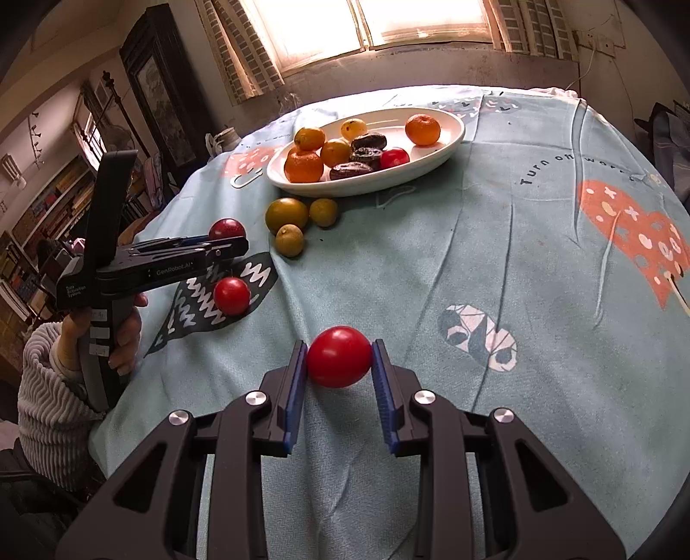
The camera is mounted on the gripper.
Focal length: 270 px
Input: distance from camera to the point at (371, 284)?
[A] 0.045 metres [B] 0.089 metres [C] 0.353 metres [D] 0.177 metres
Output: D
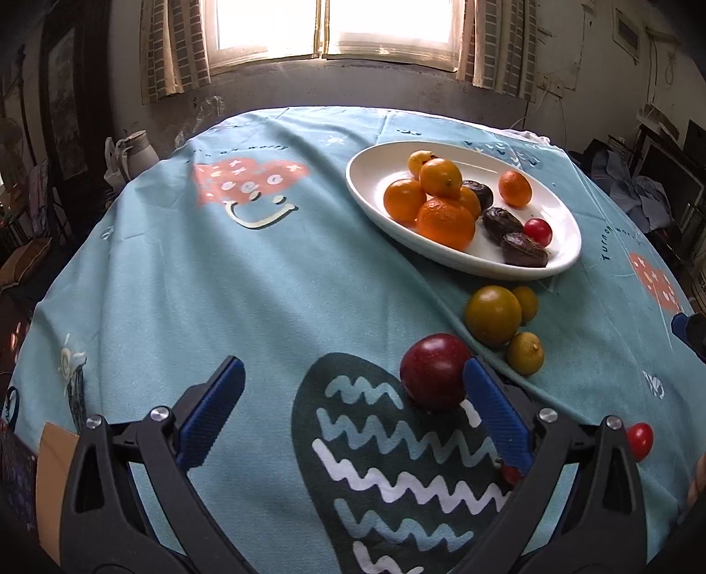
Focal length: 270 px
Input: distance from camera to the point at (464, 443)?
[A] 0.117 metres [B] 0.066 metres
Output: A
